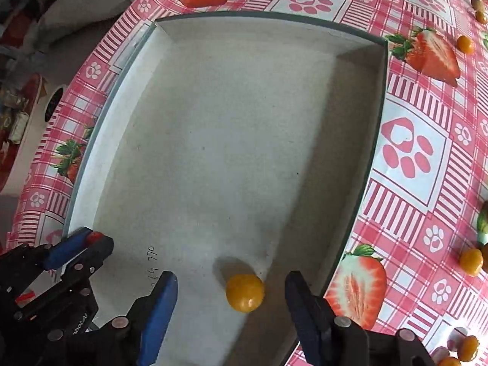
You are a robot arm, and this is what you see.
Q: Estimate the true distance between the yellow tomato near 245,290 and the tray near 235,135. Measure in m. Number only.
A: 0.107
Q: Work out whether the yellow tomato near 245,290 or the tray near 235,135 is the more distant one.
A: tray
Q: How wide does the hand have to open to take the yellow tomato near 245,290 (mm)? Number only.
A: 24
